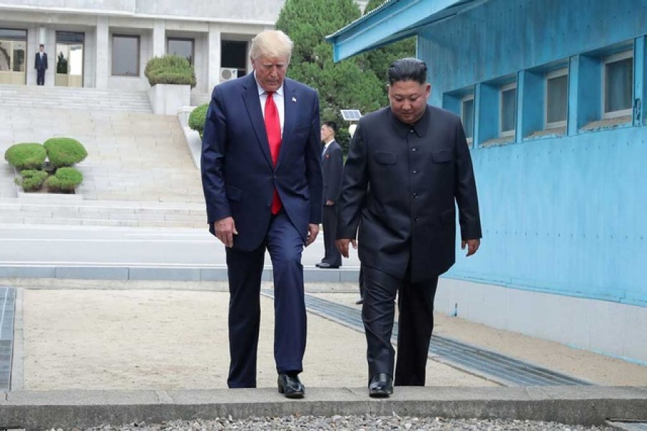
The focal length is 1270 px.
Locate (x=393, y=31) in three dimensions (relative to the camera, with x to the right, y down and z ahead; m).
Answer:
(0.62, -1.64, 11.32)

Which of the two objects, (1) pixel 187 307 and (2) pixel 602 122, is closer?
(2) pixel 602 122

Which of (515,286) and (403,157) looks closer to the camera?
(403,157)

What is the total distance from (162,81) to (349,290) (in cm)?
3152

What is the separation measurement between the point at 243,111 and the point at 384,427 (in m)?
1.66

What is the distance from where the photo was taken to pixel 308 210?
20.4 ft

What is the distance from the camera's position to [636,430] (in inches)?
226

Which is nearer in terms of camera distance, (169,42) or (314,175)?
(314,175)

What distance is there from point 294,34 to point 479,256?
31.2 m

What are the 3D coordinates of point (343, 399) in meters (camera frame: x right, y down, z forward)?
(0.09, 0.85, 5.87)

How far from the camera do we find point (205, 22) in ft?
181

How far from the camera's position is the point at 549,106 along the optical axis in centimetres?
1037

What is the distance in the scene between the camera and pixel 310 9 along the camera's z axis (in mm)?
42500

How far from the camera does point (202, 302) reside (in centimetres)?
1274

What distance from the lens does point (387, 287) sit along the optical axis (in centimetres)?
623

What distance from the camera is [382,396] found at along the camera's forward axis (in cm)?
594

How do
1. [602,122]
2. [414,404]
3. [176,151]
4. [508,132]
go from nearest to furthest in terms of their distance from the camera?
[414,404], [602,122], [508,132], [176,151]

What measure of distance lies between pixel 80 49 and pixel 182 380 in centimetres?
4959

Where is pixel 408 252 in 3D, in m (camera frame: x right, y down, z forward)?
(0.42, 0.18, 6.27)

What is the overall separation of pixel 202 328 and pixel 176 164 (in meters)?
27.5

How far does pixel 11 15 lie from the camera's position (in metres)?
52.7

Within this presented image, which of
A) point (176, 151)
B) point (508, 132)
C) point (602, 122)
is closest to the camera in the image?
point (602, 122)

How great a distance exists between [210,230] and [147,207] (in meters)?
23.8
